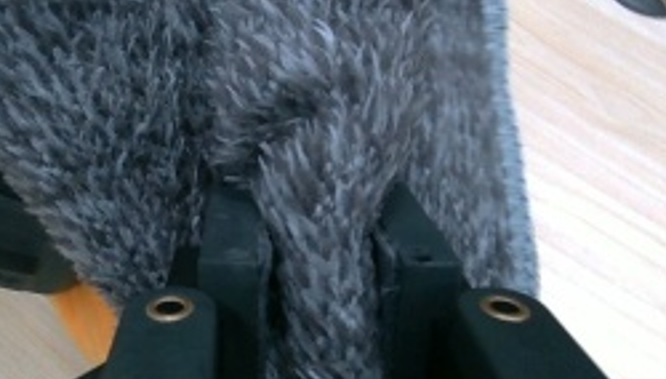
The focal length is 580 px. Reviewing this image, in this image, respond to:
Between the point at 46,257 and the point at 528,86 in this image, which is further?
the point at 528,86

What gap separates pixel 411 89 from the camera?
93 millimetres

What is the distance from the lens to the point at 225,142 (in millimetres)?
88

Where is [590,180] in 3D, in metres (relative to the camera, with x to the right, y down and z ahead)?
(0.112, -0.004, 0.271)

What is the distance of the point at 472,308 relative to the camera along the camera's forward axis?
0.244 feet

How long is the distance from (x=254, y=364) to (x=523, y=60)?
258 millimetres

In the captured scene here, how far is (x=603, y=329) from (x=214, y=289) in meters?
0.208

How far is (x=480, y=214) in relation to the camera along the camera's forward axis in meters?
0.128

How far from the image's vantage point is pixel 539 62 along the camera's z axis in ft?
0.978

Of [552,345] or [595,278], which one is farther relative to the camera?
[595,278]

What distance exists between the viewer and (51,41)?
82 mm

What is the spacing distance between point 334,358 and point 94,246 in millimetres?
41

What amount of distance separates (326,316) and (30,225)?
0.087 m

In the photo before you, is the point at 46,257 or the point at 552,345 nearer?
the point at 552,345

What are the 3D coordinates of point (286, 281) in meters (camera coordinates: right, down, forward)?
(-0.007, 0.013, 0.082)

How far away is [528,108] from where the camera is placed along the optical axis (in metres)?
0.283

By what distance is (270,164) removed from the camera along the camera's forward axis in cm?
8.6

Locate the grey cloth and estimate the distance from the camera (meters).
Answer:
[251, 30], 0.087 meters
